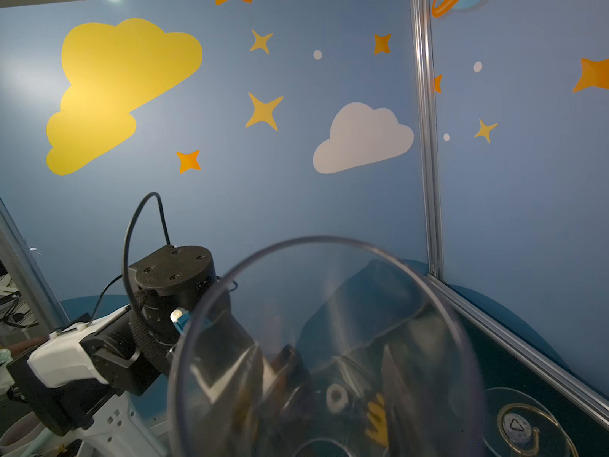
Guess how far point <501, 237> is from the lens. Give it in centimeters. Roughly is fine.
Estimated at 61 centimeters.

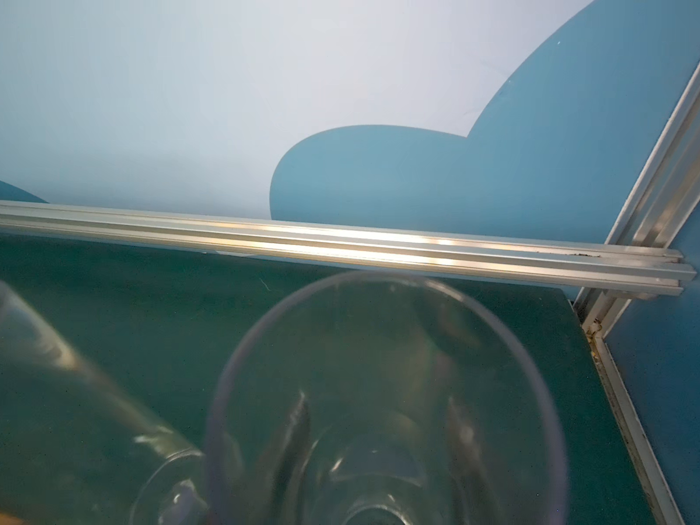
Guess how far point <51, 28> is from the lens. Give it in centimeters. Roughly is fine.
Estimated at 32 centimeters.

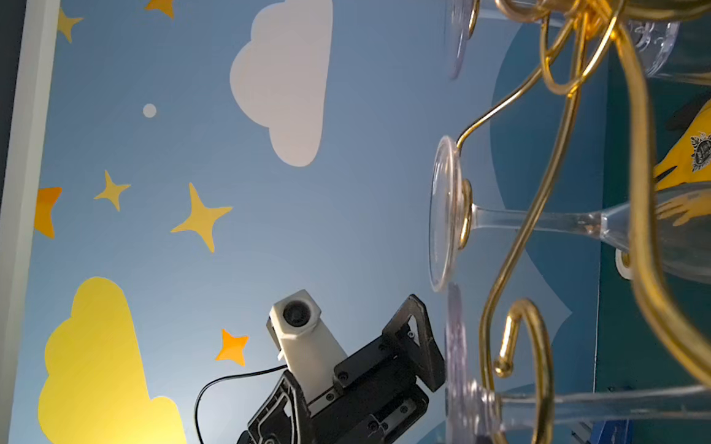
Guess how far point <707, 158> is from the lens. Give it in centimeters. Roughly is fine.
Estimated at 39 centimeters.

